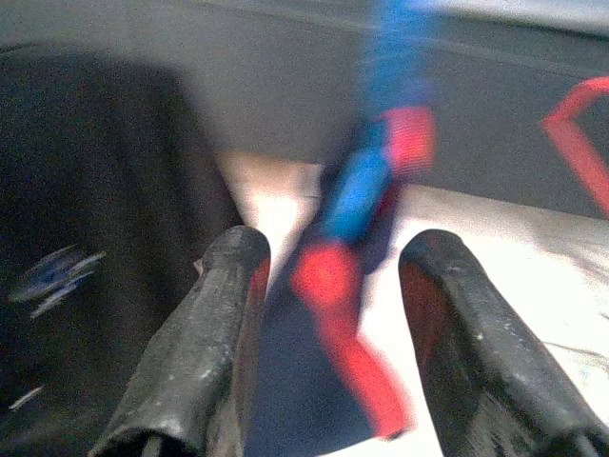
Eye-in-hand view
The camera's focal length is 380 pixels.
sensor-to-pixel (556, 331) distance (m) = 0.898
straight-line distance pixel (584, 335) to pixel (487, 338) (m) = 1.078
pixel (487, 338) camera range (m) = 0.061
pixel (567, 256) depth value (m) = 1.022
